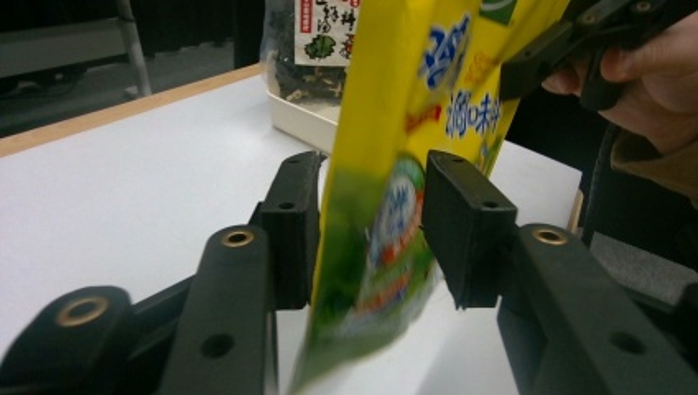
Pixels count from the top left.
Query: Find the distance between point [558, 55] and the camera. Use cm.
Result: Around 17.9 cm.
Query: i need the depth for point [316, 107]
Use cm.
Result: Around 46.2 cm.
Query: Tell me how far into the scene point [631, 58] sits, measured from the camera. Use cm.
Result: Around 18.2 cm.
Query: Depth estimate for point [7, 117], please. Use cm.
Result: Around 151.4 cm.
Query: Say the depth of point [145, 23]. Use cm.
Result: Around 204.2 cm.
